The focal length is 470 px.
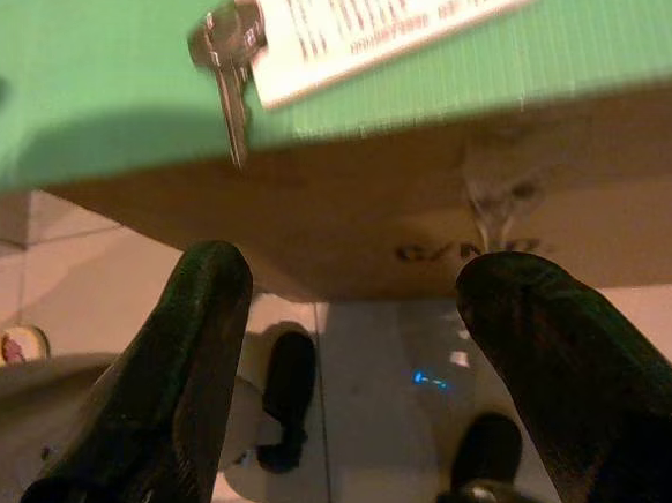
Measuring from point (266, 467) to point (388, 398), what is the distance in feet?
0.610

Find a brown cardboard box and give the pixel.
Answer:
(442, 220)

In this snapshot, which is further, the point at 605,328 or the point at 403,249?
the point at 403,249

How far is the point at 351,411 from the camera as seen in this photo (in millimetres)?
616

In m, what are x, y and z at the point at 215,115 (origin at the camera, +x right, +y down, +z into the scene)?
(-0.038, -0.043, 0.147)

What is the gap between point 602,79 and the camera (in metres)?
0.119

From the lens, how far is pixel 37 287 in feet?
2.639

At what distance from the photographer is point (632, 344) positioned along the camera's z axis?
0.218ft

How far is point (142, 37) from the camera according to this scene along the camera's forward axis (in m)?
0.169

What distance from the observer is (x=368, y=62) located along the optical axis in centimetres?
13.5

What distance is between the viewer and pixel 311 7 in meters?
0.142

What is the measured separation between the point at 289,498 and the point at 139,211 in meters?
0.518

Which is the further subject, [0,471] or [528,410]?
[0,471]

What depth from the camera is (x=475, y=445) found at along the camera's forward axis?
0.538 metres

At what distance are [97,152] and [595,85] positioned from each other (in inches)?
6.11

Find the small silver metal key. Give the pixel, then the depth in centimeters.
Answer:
(224, 79), 14.2 centimeters

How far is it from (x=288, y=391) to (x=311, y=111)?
1.652 ft

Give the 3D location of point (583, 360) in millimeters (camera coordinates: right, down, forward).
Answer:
(35, 16, 67)

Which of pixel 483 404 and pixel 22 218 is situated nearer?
pixel 483 404
